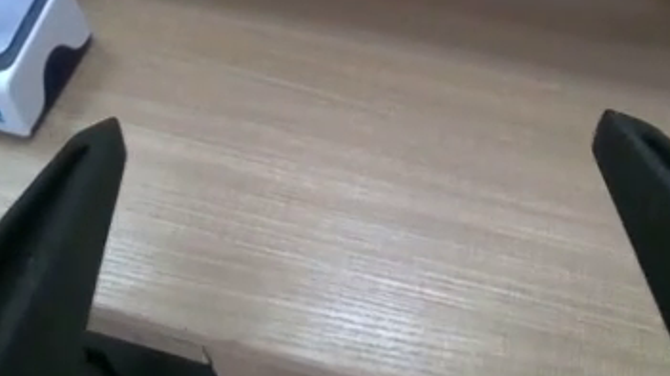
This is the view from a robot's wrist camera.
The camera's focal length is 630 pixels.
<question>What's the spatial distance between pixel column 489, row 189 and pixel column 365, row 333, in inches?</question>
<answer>It's about 5.7in.</answer>
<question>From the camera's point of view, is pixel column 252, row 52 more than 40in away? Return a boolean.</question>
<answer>false</answer>
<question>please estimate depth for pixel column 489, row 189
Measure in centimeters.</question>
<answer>Pixel column 489, row 189 sits about 46.6cm away.</answer>
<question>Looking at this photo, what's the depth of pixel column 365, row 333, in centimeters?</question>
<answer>About 40.6cm.</answer>
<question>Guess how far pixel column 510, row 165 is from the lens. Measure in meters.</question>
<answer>0.478m, roughly.</answer>
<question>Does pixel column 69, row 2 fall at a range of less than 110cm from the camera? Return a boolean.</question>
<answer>true</answer>
